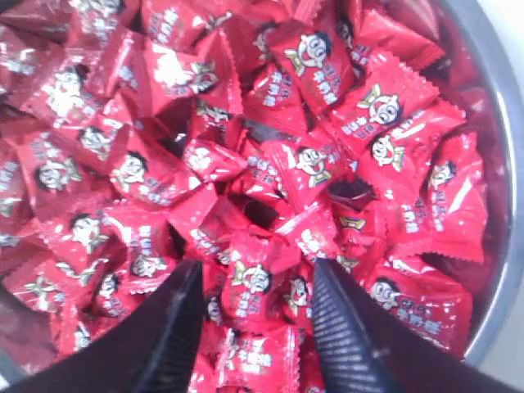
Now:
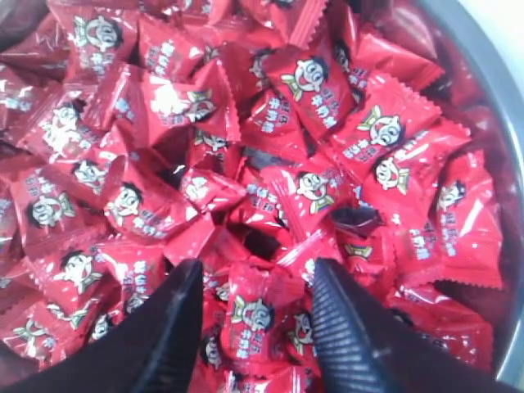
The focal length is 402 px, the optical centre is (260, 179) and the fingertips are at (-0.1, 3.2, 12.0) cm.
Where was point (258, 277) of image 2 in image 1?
[258, 244]
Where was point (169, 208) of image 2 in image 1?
[173, 177]
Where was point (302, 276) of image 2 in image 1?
[298, 245]
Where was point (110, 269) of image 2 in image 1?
[116, 232]
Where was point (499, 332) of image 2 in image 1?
[478, 301]
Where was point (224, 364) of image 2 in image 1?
[225, 322]
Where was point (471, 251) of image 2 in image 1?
[457, 228]
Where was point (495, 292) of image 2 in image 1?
[477, 265]
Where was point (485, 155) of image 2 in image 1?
[478, 137]
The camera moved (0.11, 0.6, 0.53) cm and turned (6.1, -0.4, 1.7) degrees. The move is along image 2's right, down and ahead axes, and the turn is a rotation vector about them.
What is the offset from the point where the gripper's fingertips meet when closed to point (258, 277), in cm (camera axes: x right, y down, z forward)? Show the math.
Same point in image 1: (258, 244)
Lens distortion: small
Without the rotation = (258, 244) rotated by (-6.1, 0.4, -1.7) degrees = (263, 289)
Parallax in y = 289 - 277 = 12 px
Pixels from centre = 289 - 179 = 110 px
Depth = (focal length * move down - pixels from centre * move ahead) / parallax = (402 * 0.6 - 110 * 0.53) / 12 = (241.2 - 58.3) / 12 = 182.9 / 12 = 15.2 cm
Right of the camera = (x - centre x) * depth / focal length = (258 - 260) * 15.2 / 402 = -0.1 cm
Down from the camera = (y - centre y) * depth / focal length = (277 - 179) * 15.2 / 402 = 3.7 cm
Offset = (right, down, depth) - fingertips = (-0.1, 3.7, 15.2) - (-0.1, 3.2, 12.0) = (0.0, 0.5, 3.2) cm
Between the fingers? no
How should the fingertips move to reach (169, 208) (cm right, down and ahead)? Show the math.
Same point in image 1: (173, 177)
Lens distortion: small
Without the rotation = (173, 177) rotated by (-6.1, 0.4, -1.7) degrees = (176, 222)
Parallax in y = 222 - 208 = 14 px
Pixels from centre = 222 - 179 = 43 px
Depth = (focal length * move down - pixels from centre * move ahead) / parallax = (402 * 0.6 - 43 * 0.53) / 14 = (241.2 - 22.79) / 14 = 218.41 / 14 = 15.6 cm
Right of the camera = (x - centre x) * depth / focal length = (169 - 260) * 15.6 / 402 = -3.5 cm
Down from the camera = (y - centre y) * depth / focal length = (208 - 179) * 15.6 / 402 = 1.1 cm
Offset = (right, down, depth) - fingertips = (-3.5, 1.1, 15.6) - (-0.1, 3.2, 12.0) = (-3.4, -2.1, 3.6) cm
Between the fingers? no
